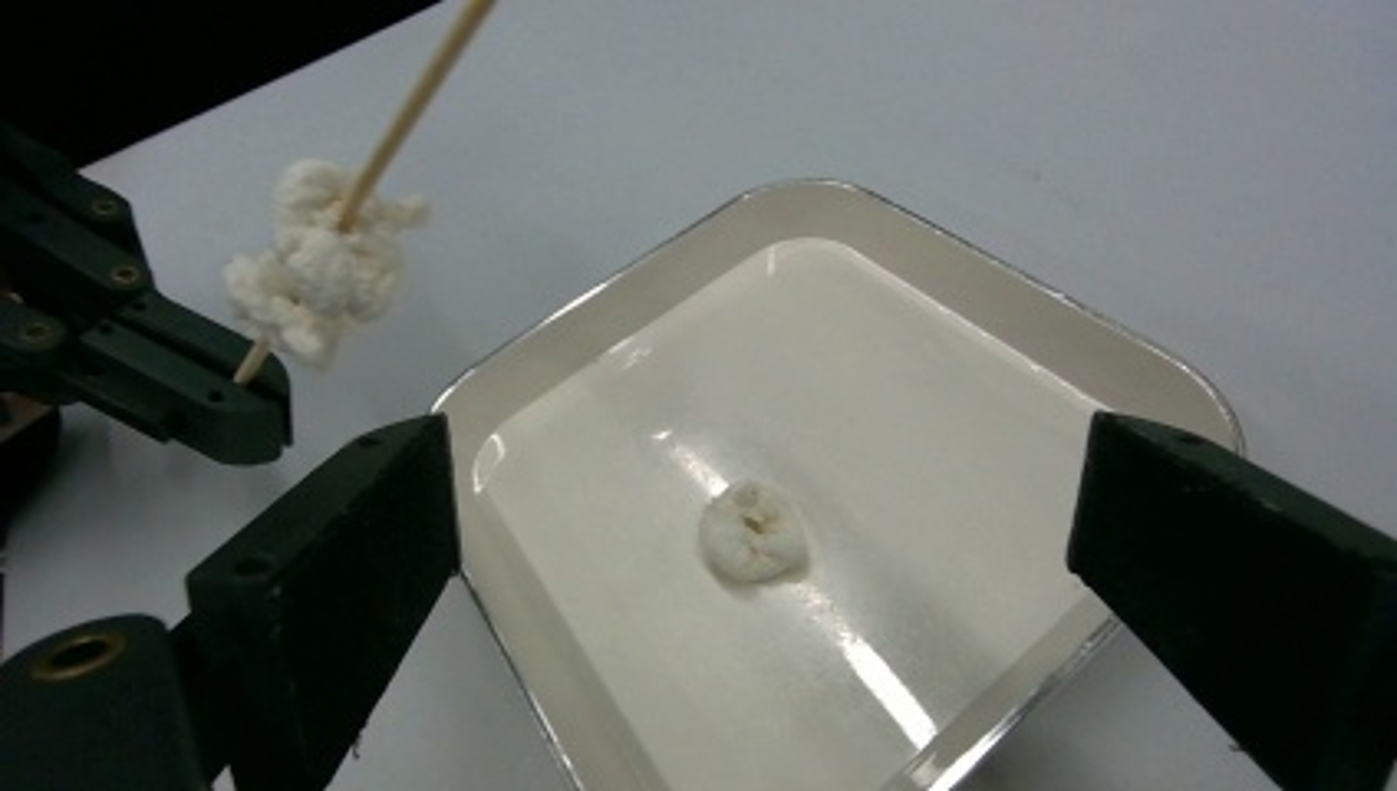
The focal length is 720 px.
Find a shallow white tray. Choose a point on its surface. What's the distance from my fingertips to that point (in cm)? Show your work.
Where the fingertips would meet: at (753, 436), depth ≈ 11.2 cm
Shallow white tray: at (822, 354), depth ≈ 19.8 cm
Forward = object depth - fingertip depth = 19.8 - 11.2 = 8.6 cm
Right of the fingertips ≈ 2.6 cm
Down from the fingertips ≈ -1.8 cm
Distance = sqrt(forward^2 + right^2 + down^2) = sqrt(8.6^2 + 2.6^2 + (-1.8)^2) = 9.2 cm
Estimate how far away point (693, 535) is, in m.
0.17
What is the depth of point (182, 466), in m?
0.23
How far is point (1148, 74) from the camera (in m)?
0.25
